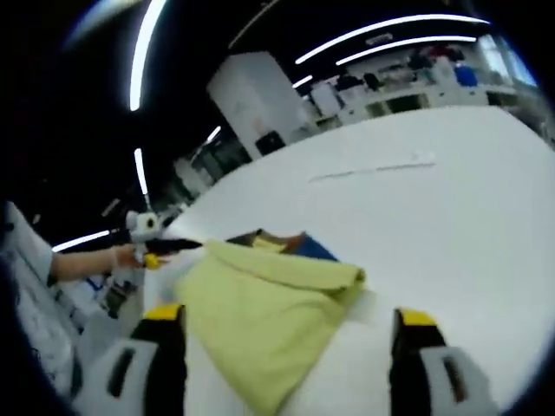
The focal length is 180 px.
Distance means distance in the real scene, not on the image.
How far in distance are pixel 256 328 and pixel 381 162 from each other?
384 mm

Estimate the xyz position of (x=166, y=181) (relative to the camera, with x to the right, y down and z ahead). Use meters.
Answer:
(-3.762, -1.331, 4.739)

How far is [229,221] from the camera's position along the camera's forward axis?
1.758 feet

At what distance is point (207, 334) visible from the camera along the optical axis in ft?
0.673

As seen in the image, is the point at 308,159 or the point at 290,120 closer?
the point at 308,159

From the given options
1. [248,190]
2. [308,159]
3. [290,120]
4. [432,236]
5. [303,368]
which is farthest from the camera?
[290,120]

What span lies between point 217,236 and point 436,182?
1.727 ft

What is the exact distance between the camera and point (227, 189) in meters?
1.050

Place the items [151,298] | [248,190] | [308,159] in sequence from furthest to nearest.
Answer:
[248,190] → [308,159] → [151,298]

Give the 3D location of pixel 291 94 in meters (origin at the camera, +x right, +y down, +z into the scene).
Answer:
(0.102, -2.312, 2.665)

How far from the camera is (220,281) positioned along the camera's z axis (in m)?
0.297

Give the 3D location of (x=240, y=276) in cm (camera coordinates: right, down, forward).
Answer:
(-7.4, 8.5, 28.1)

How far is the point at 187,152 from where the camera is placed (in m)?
4.960

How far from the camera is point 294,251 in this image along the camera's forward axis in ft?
0.834

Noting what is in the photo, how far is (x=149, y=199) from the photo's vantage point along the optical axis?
14.463ft

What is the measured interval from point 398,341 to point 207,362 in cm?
21.9

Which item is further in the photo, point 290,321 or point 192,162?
point 192,162

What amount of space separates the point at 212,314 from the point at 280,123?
9.444 feet

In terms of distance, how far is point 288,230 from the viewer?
1.054 feet

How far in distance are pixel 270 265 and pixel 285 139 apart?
9.059 feet

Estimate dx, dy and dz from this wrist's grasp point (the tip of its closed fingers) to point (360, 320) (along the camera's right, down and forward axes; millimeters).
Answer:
(55, 31, 9)

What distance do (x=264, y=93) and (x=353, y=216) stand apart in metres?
2.946

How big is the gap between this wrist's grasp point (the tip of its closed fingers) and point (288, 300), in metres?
0.073

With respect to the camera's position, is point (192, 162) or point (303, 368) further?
point (192, 162)

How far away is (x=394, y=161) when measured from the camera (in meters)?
0.317

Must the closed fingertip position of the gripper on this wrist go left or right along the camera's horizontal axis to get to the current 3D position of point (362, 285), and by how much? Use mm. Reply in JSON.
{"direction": "right", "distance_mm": 65}

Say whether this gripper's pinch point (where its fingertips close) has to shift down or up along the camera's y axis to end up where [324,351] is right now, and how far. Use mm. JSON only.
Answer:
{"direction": "down", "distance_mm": 57}
